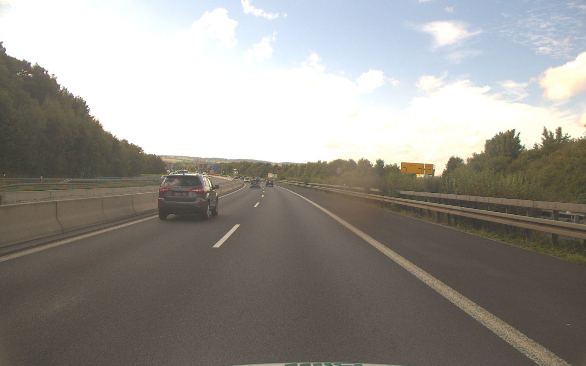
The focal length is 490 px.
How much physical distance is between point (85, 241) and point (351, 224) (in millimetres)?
9307

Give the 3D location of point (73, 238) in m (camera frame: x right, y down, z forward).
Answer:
(-5.68, 1.41, 12.50)

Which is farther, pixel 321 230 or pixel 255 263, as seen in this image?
pixel 321 230

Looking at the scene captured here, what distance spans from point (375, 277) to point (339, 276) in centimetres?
58

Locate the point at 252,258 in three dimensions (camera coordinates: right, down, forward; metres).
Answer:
(-0.91, 1.50, 9.88)

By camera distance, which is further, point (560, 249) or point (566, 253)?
point (560, 249)

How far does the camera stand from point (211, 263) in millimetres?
9249

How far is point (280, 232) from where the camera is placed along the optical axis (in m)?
15.0

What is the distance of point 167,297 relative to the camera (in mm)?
6468

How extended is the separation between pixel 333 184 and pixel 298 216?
3947cm

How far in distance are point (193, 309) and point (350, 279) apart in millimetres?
2840

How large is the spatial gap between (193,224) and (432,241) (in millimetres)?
8338

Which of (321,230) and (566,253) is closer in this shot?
(566,253)

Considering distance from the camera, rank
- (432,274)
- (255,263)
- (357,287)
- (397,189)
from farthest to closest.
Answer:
(397,189) > (255,263) > (432,274) > (357,287)

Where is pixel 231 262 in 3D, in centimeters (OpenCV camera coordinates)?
(-124, 148, 924)

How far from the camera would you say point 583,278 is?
8214mm

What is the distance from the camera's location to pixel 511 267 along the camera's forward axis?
918 centimetres

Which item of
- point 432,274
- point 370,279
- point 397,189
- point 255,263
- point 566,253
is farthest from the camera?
point 397,189

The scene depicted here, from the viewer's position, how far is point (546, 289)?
7280 mm

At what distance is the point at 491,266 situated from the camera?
9.32 m

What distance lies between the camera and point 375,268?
29.2ft

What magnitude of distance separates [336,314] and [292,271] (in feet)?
9.39

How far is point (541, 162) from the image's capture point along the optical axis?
71.2 meters
